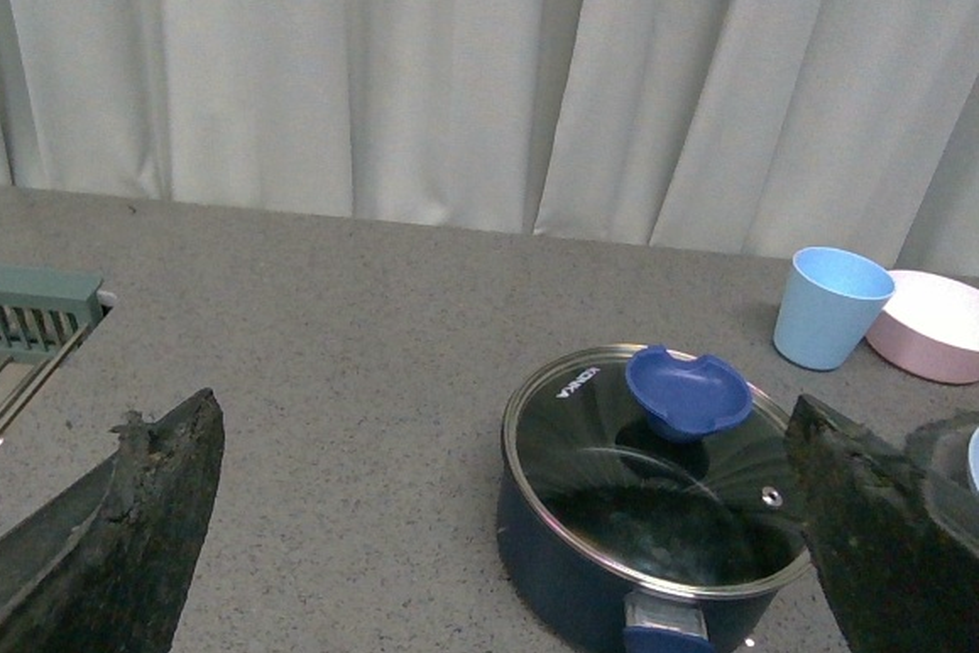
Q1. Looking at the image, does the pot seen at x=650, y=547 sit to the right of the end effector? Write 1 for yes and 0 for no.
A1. 1

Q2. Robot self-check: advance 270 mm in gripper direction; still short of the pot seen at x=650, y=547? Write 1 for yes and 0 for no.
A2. 0

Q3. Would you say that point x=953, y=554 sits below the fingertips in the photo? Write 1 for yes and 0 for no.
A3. 1

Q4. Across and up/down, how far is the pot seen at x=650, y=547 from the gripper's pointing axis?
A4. right by 90 mm, down by 196 mm

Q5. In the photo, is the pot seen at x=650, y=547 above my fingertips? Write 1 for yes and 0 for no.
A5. 0

